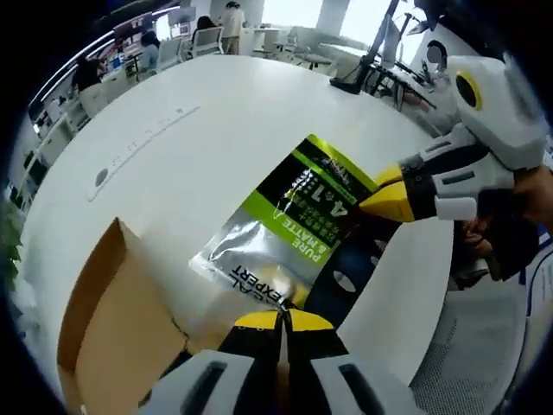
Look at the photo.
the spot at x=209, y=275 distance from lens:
0.121 metres.
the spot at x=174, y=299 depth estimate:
0.152 metres.
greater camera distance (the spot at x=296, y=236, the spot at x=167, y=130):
The spot at x=167, y=130.
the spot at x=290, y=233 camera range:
0.133 metres.
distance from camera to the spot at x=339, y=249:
0.136 metres.
